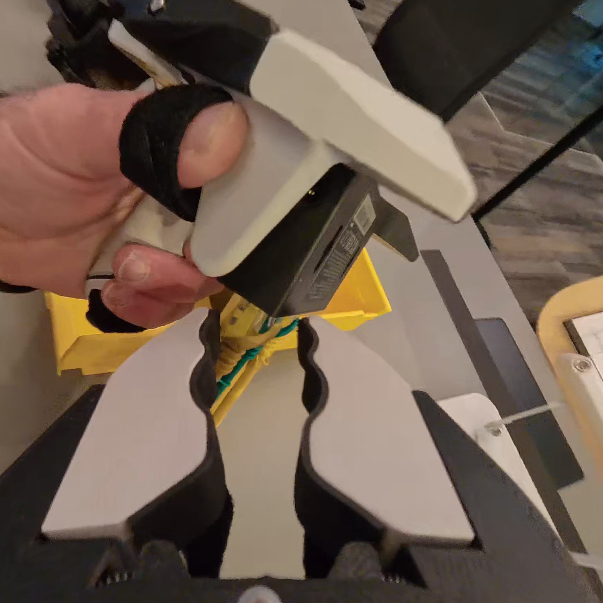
depth reading for the surface at (66, 225) (centimeters)	13.9
the surface at (569, 128) depth from viewpoint (centimeters)	391.6
3D dist the surface at (467, 259) to the surface at (24, 197) (centimeters)	69.4
estimated depth of the surface at (547, 213) (centimeters)	283.1
distance between the surface at (547, 213) and the surface at (460, 353) (centimeters)	270.9
the surface at (467, 259) camera depth (centimeters)	70.9
the surface at (24, 197)-the surface at (460, 353) closer to camera	surface at (24, 197)
